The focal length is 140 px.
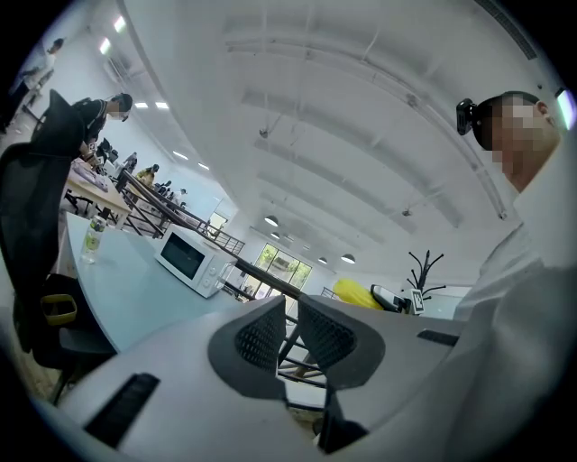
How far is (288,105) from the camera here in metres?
2.093

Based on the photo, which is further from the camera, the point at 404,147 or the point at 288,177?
the point at 288,177

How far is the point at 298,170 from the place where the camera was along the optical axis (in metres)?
3.897

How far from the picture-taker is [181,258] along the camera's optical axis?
66.4 cm

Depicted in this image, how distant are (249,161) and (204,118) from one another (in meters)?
2.505

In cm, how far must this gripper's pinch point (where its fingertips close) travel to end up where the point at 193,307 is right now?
68.5

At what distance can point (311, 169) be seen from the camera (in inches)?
140.22

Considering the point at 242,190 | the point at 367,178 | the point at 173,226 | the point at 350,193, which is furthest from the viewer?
the point at 242,190

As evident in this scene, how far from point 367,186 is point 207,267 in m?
3.757

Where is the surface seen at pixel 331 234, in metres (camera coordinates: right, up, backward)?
(1.948, -0.226, -6.219)

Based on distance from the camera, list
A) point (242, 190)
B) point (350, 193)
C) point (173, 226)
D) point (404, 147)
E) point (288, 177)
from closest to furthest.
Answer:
point (173, 226) < point (404, 147) < point (350, 193) < point (288, 177) < point (242, 190)

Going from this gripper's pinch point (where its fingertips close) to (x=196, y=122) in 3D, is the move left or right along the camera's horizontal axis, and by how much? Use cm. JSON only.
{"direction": "left", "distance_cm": 163.3}

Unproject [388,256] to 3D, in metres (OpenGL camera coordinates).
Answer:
(4.362, -1.217, -5.224)

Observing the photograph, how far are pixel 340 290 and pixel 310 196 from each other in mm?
4686

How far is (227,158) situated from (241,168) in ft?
2.914

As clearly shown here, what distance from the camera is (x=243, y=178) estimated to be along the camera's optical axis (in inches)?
178.92

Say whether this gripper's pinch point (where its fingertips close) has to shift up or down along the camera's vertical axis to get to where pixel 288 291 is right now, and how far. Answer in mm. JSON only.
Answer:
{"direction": "down", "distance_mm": 430}

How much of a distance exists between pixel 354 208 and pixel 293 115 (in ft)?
10.401

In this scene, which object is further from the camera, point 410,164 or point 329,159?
point 329,159

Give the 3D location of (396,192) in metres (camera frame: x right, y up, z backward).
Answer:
(2.609, 0.901, -2.785)

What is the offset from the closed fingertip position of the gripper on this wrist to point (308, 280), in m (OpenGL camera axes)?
(1.028, -2.714, -6.996)

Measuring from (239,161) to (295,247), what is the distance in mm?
4940

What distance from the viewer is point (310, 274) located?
717.8 cm

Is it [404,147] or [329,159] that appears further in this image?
[329,159]

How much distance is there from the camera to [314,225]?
6.358 metres

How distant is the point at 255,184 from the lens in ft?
18.254

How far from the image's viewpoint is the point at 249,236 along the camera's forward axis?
703.8 centimetres
